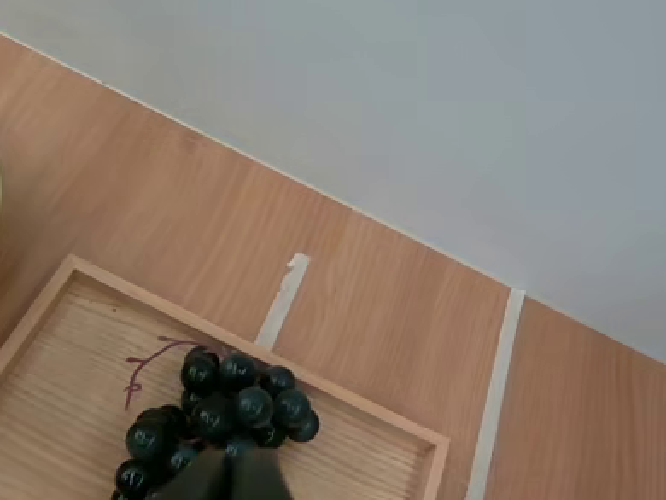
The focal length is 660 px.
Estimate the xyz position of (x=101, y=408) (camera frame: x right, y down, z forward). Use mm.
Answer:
(-132, 90, 366)

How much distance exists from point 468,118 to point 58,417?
0.30 meters

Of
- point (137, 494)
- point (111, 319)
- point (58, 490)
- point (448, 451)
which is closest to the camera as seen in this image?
point (137, 494)

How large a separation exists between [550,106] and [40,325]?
319 millimetres

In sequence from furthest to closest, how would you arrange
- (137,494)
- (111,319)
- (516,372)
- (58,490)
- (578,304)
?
(578,304)
(516,372)
(111,319)
(58,490)
(137,494)

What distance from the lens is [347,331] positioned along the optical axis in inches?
17.85

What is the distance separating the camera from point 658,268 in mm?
457

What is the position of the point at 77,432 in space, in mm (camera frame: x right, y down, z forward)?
(-142, 101, 355)

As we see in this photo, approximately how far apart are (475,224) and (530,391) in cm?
12.7

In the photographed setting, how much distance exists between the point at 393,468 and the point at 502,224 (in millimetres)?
187

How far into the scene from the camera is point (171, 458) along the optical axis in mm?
319

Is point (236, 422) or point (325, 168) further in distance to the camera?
point (325, 168)

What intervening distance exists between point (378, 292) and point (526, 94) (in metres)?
0.17

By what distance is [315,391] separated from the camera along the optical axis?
0.40 m

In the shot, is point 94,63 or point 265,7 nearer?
point 265,7

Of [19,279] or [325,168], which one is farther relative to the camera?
[325,168]

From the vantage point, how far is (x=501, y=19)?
359mm

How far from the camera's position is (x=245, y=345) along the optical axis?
39.9cm

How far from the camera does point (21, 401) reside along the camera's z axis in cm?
35.4

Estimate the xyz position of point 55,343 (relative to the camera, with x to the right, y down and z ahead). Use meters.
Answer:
(-0.162, 0.055, 0.377)

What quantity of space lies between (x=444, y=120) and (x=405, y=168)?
53 millimetres

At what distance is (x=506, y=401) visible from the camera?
46.5 cm

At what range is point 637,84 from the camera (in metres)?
0.36
